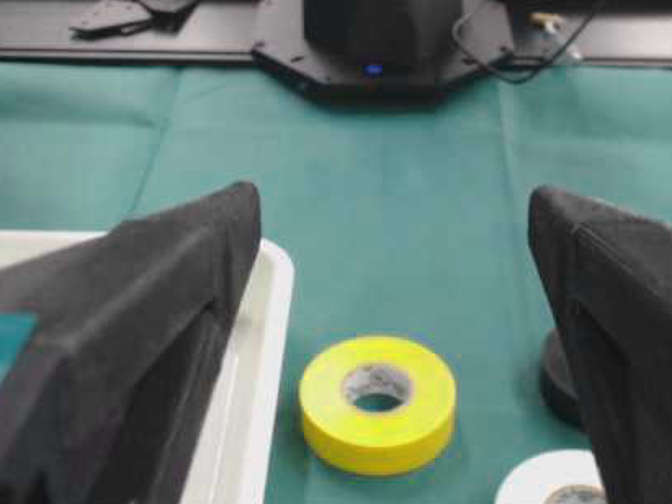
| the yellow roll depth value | 0.472 meters |
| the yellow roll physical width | 0.072 meters |
